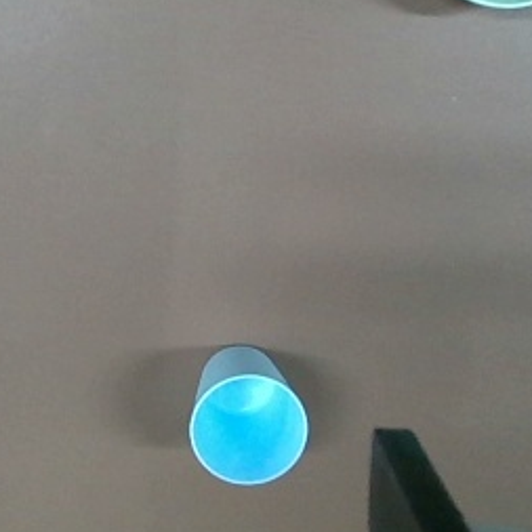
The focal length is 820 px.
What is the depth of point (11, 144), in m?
0.59
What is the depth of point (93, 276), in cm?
60.4
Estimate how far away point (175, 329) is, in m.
0.61
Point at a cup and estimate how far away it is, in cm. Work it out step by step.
Position in the image: (249, 419)
Edges: (235, 482), (267, 355)
Apparent size = √((267 - 235)² + (482 - 355)²) = 131 px
Physical size ≈ 9.0 cm
Depth = focal length × physical size / apparent size = 820 × 9.0 / 131 = 56.3 cm
